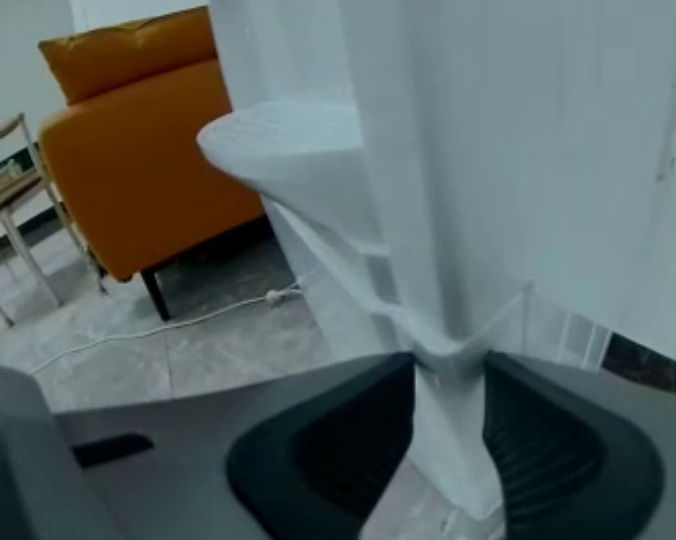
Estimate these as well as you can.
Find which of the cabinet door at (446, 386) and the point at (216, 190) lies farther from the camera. the point at (216, 190)
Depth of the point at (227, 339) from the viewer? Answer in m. 0.724 meters
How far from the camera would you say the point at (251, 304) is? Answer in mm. 795 millimeters
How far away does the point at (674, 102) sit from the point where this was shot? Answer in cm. 12.6 centimeters
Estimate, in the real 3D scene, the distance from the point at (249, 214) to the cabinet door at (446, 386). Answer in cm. 78.2 centimeters
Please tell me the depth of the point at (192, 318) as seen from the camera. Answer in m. 0.816 meters
